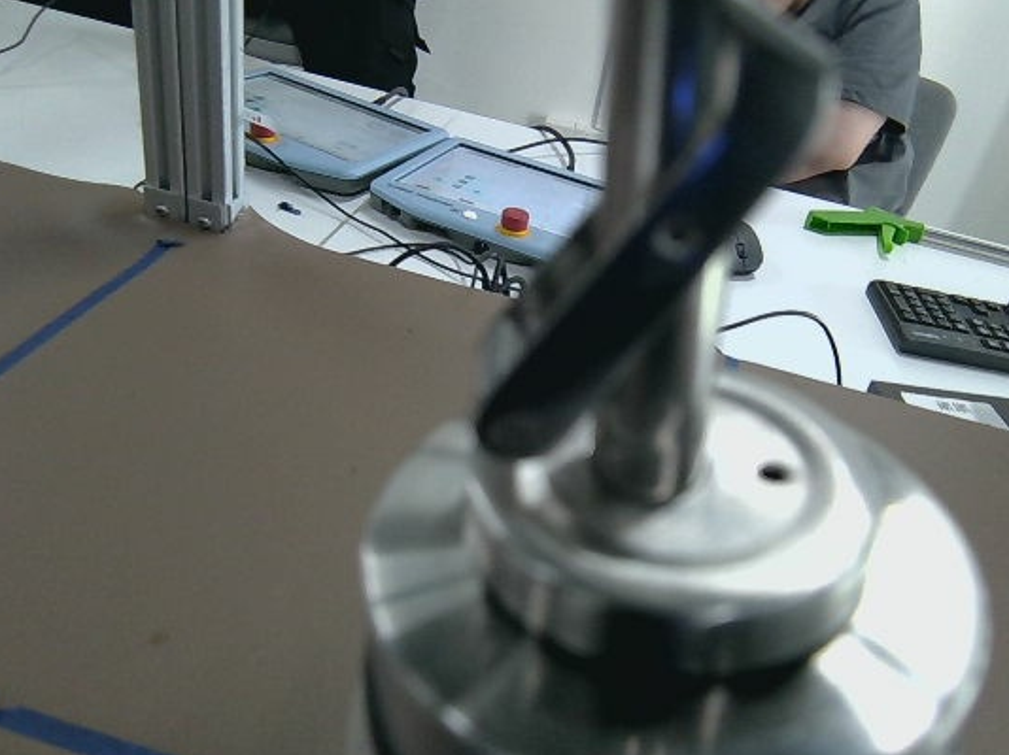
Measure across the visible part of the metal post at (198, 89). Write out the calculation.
True span ≈ 6.6 cm
Opposite edges: (141, 91), (243, 89)
Span in the image = √((243 - 141)² + (91 - 89)²) = 102 px
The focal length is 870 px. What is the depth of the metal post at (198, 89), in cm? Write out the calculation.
Depth = focal length × true span / span in the image = 870 × 6.6 / 102 = 56.3 cm
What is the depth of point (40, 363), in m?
0.483
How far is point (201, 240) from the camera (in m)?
0.619
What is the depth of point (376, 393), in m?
0.516
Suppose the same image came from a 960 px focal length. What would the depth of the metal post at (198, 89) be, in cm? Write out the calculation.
Depth = focal length × true span / span in the image = 960 × 6.6 / 102 = 62.1 cm
